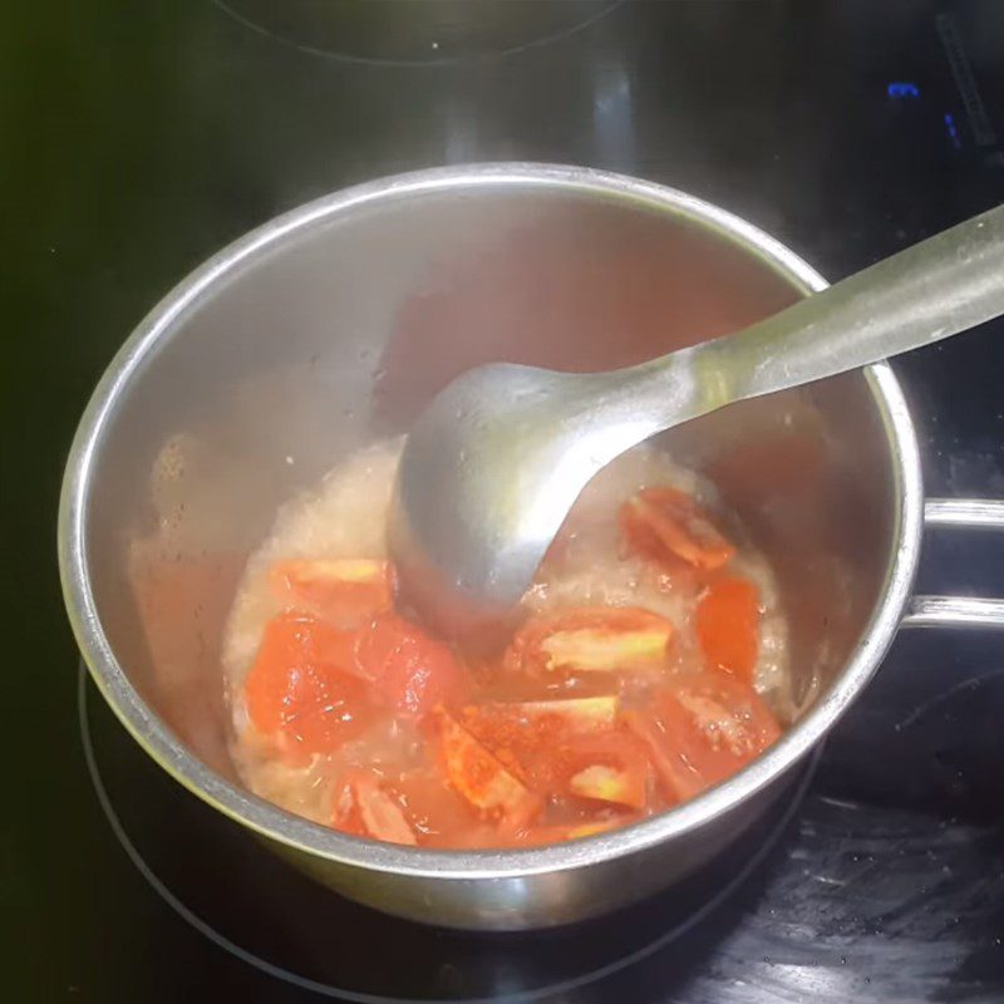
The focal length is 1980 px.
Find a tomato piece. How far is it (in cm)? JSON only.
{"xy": [590, 641], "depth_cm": 46.1}
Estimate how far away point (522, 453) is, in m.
0.432
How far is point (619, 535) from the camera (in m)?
0.492
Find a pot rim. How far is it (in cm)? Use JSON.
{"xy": [472, 859], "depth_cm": 35.8}
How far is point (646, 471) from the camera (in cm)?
50.5
